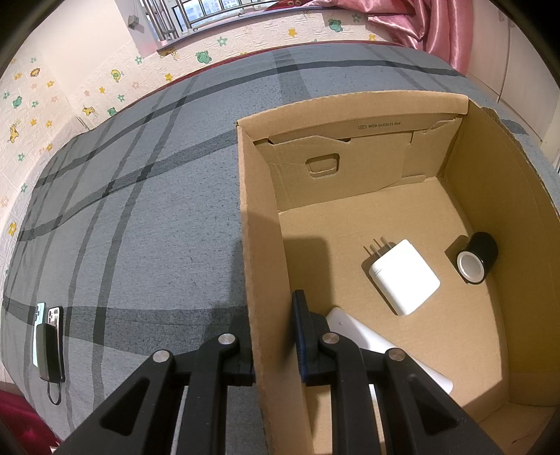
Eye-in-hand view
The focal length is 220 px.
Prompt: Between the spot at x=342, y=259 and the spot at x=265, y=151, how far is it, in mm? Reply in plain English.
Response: Straight line: 114 millimetres.

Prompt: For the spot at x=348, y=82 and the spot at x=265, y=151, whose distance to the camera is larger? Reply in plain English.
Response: The spot at x=348, y=82, it's more distant.

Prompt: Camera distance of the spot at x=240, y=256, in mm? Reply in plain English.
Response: Looks like 214 millimetres.

